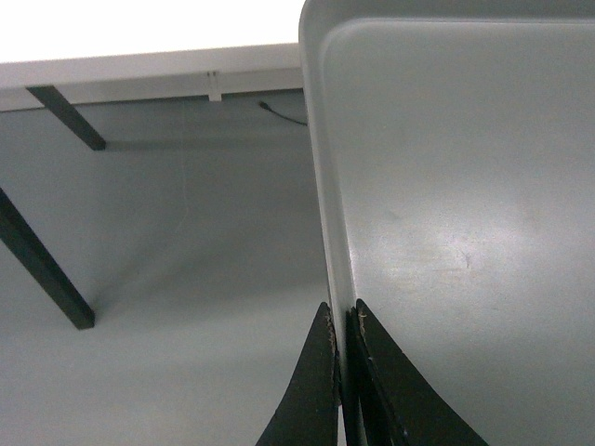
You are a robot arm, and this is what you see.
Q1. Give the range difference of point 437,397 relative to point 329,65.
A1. -69 millimetres

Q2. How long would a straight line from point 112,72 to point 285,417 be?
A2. 280 millimetres

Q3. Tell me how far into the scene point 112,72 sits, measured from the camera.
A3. 265 millimetres

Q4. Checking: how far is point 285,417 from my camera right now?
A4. 63 millimetres

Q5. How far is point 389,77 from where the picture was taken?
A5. 136 millimetres

